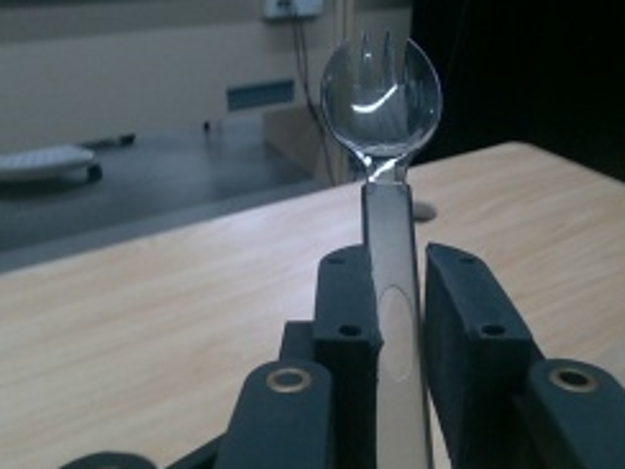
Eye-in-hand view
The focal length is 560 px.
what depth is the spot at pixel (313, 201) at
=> Close to 569 millimeters.
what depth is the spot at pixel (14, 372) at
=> Close to 359 millimeters.
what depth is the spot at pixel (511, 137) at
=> Close to 1647 millimeters.
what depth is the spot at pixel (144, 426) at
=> Close to 321 millimeters.
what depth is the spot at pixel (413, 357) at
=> Close to 91 millimeters.
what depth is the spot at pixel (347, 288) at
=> Close to 90 millimeters.
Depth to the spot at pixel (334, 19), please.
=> Close to 1603 millimeters.
